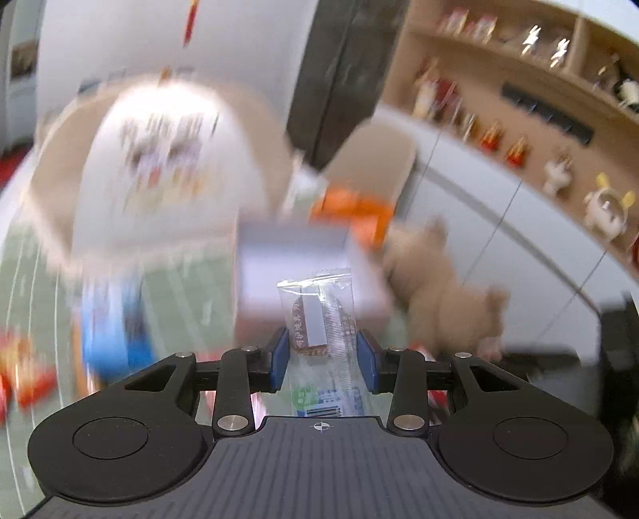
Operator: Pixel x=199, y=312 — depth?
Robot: 0.362 m.
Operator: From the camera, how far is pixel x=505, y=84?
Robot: 1.007 m.
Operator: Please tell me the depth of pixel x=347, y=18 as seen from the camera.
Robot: 1.333 m.
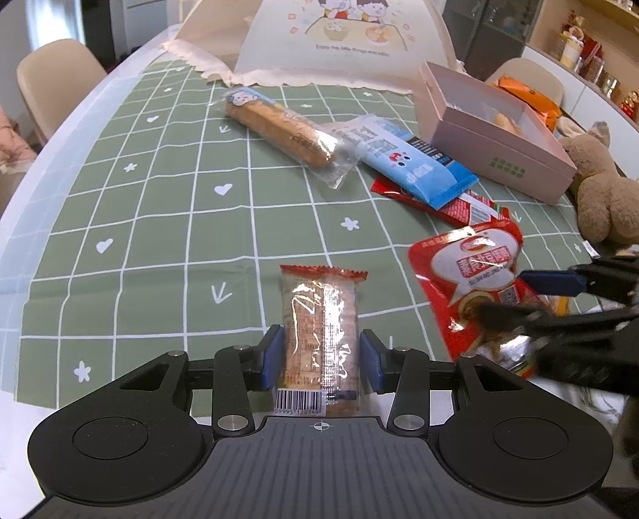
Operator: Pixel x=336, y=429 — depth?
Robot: 0.061 m.
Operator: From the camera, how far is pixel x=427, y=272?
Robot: 0.201 m.
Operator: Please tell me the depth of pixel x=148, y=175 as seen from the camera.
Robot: 0.231 m.
